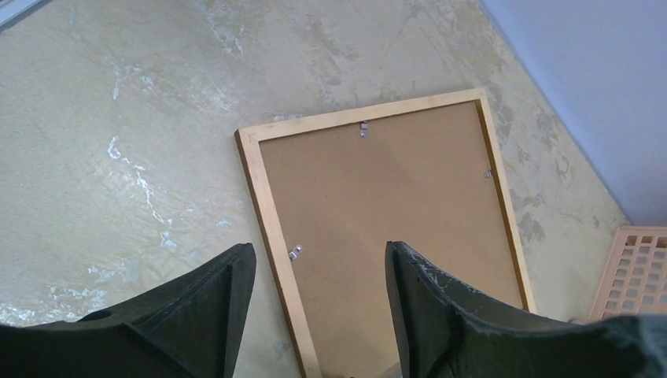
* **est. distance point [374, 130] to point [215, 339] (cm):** 32.3
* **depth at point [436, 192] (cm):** 42.5
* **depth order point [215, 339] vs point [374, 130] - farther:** point [374, 130]
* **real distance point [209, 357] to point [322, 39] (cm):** 34.9
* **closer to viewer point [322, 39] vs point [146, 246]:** point [146, 246]
